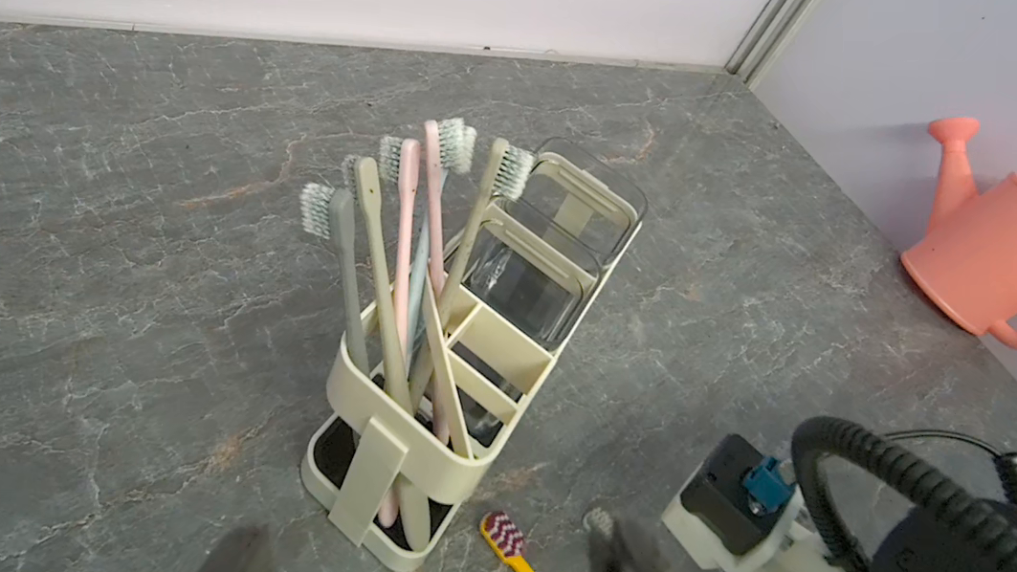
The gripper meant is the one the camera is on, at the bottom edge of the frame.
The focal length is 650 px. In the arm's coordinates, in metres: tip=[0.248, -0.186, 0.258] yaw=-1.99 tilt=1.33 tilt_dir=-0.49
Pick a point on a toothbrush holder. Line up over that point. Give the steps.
Toothbrush holder: pixel (374, 475)
Where the gripper would land: below the picture
Error right in the picture ≈ 0.033 m
Error up in the picture ≈ 0.099 m
Picture right, in the arm's axes = (cos(yaw), sin(yaw)) = (cos(-1.99), sin(-1.99)) = (-0.407, -0.913)
Picture up, in the arm's axes = (-sin(yaw), cos(yaw)) = (0.913, -0.407)
Move = error right · picture right + error up · picture up = 0.033 · (-0.407, -0.913) + 0.099 · (0.913, -0.407) = (0.077, -0.070) m
Goal = tip + move = (0.248, -0.186) + (0.077, -0.070) = (0.325, -0.256) m
Length of the move = √(0.077² + (-0.070)²) = 0.104 m
Already lined up (within 0.02 m)? 0.104 ≥ 0.02, so no
